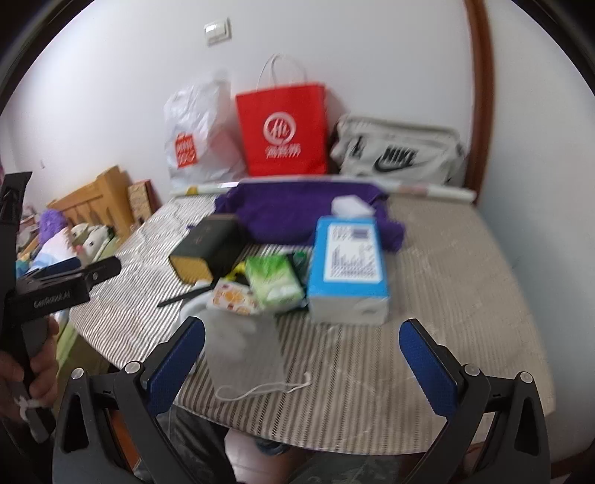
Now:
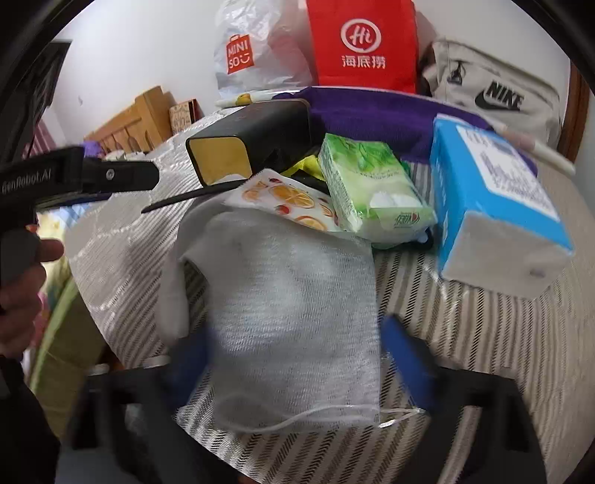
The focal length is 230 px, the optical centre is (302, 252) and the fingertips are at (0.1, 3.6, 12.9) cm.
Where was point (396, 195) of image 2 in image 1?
[283, 287]
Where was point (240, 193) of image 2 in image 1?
[211, 301]
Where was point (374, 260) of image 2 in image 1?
[278, 321]
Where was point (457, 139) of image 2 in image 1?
[324, 239]
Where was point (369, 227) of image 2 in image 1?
[268, 308]
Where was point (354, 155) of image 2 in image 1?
[262, 268]
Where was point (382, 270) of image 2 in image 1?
[283, 324]
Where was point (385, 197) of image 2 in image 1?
[276, 291]
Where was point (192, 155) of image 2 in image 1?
[172, 264]
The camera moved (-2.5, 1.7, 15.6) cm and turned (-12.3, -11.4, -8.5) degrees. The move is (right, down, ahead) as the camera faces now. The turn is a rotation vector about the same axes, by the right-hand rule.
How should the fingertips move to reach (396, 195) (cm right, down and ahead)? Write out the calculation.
Same point in image 1: (283, 287)
Lens distortion: too large to triangulate
Estimated depth ≈ 11.8 cm
Right of the camera ≈ 5.2 cm
Down from the camera ≈ -3.2 cm
Offset = (right, down, depth) − fingertips = (5.2, -3.2, 11.8) − (0.1, 3.6, 12.9) = (5.1, -6.8, -1.1) cm
If I closed now, would that point be between the fingertips? no
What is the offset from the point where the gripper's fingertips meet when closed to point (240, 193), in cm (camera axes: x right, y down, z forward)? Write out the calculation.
Same point in image 1: (211, 301)
Lens distortion: too large to triangulate
Estimated depth ≈ 11.0 cm
Right of the camera ≈ -3.1 cm
Down from the camera ≈ -3.0 cm
Offset = (right, down, depth) − fingertips = (-3.1, -3.0, 11.0) − (0.1, 3.6, 12.9) = (-3.2, -6.6, -1.9) cm
If I closed now, would that point be between the fingertips? no
